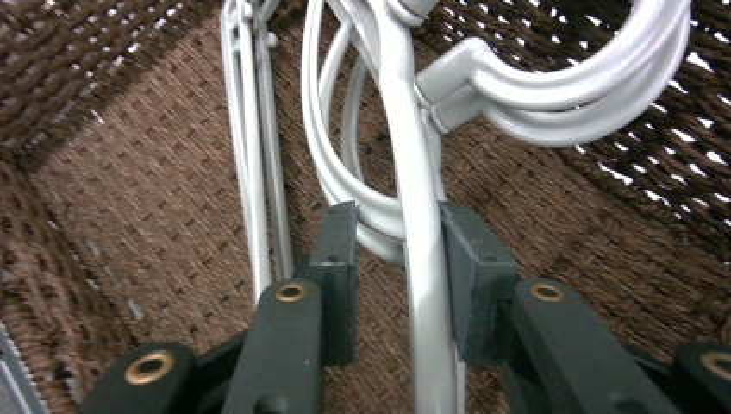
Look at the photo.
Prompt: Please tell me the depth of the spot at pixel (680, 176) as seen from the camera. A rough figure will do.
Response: 6 in

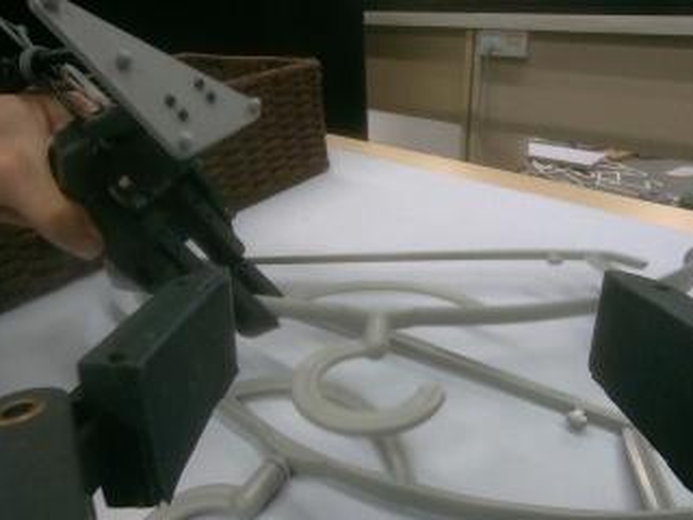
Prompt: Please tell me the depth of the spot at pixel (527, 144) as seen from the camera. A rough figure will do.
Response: 86 in

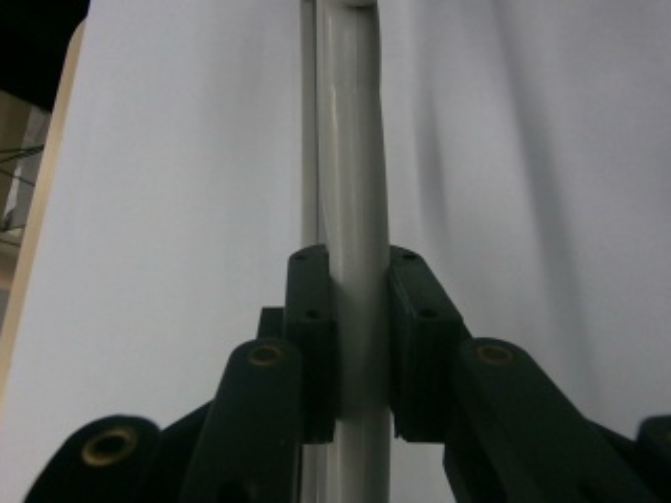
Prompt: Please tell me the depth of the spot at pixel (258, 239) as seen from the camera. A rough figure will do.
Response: 9 in

